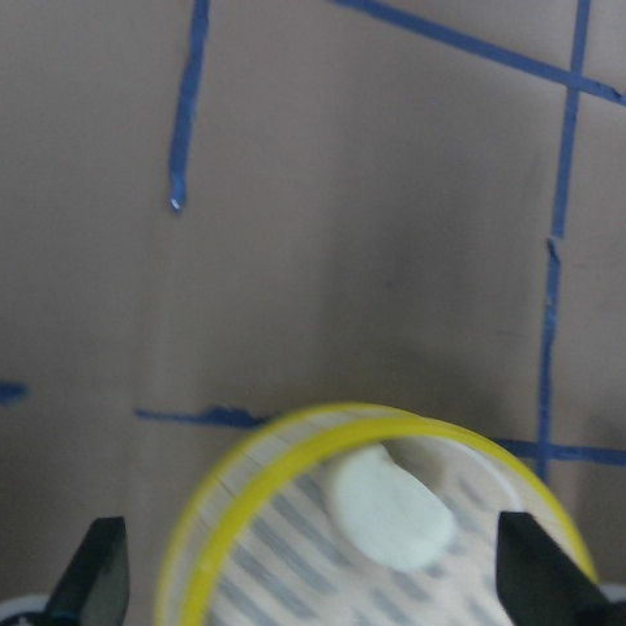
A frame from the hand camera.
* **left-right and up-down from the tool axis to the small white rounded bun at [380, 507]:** Right 4 centimeters / down 4 centimeters
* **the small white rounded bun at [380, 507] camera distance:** 26 centimeters
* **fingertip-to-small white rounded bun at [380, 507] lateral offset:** Right 4 centimeters
